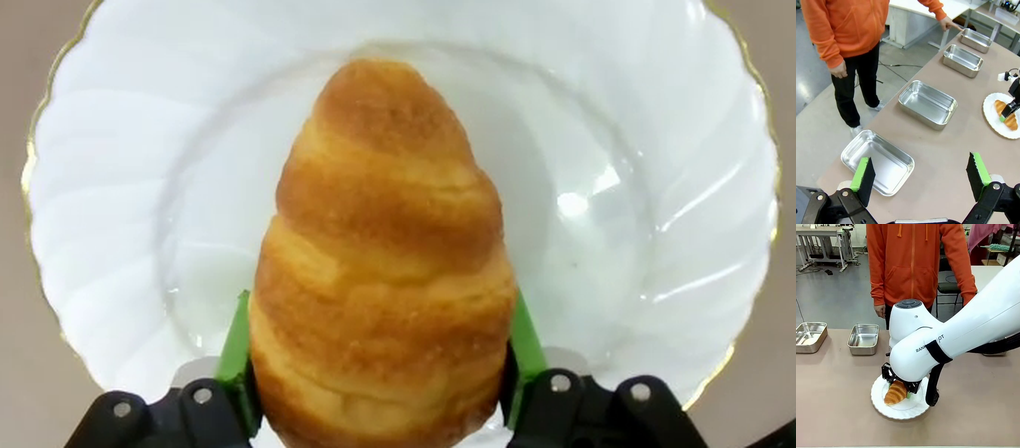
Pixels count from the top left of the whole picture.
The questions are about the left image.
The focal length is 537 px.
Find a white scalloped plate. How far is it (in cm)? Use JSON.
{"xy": [652, 141], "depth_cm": 11.7}
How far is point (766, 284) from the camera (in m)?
0.146
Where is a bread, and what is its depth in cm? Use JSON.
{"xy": [383, 248], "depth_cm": 9.7}
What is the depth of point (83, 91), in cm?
11.9
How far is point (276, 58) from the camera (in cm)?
11.7
